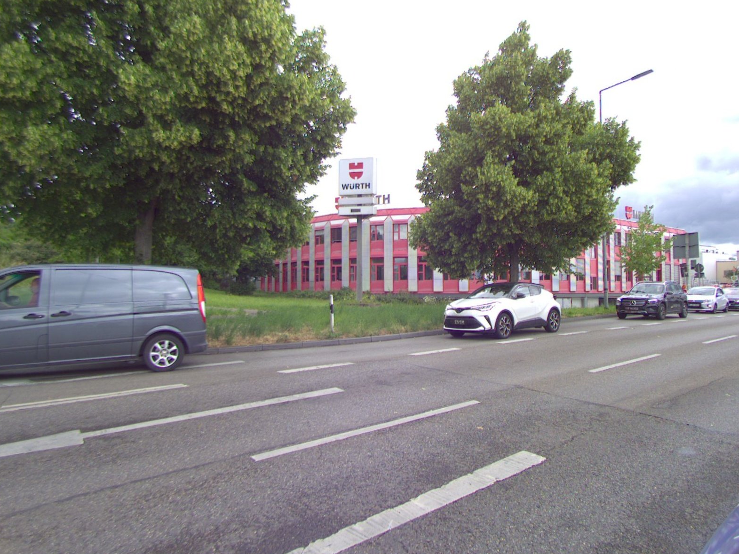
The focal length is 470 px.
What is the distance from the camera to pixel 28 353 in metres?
7.34

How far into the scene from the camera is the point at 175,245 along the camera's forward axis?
13.3m

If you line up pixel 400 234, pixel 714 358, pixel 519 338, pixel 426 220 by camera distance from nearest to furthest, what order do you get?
pixel 714 358 → pixel 519 338 → pixel 426 220 → pixel 400 234

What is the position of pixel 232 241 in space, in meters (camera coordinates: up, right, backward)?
(1.06, -4.25, -14.60)

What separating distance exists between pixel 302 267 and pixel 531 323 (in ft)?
148

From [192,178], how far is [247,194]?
1.46 metres

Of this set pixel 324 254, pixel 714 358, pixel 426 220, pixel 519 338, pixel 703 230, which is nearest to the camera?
pixel 714 358

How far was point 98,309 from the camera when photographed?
7.72m

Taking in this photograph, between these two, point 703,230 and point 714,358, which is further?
point 703,230

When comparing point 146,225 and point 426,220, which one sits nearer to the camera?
point 146,225

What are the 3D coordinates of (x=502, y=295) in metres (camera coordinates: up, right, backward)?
(-0.48, 3.70, -12.85)

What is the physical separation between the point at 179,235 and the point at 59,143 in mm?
5812

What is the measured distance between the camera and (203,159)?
30.9ft

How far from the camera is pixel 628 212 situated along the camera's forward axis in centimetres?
4803

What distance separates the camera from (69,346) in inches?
297

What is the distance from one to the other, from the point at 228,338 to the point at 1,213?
19.3 feet

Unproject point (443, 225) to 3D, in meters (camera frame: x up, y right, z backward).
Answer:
(2.02, 3.08, -19.20)

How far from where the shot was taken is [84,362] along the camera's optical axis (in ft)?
25.3

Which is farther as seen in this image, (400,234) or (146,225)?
(400,234)

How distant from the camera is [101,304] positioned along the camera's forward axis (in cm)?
774

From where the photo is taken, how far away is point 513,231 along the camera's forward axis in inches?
729

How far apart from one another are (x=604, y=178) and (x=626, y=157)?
1.82 m

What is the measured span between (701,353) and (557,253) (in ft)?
39.1
